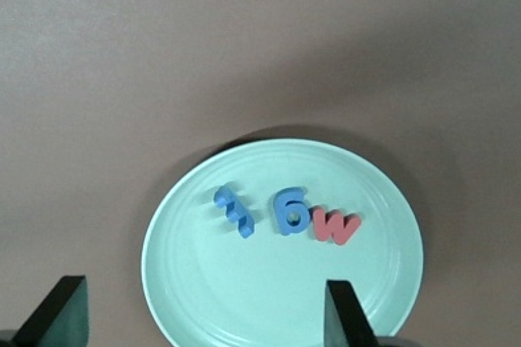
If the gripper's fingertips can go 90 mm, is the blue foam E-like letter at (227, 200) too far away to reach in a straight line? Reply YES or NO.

YES

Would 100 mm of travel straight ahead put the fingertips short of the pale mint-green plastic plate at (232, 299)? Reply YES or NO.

YES

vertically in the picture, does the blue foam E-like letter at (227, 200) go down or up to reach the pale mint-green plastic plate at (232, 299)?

Down

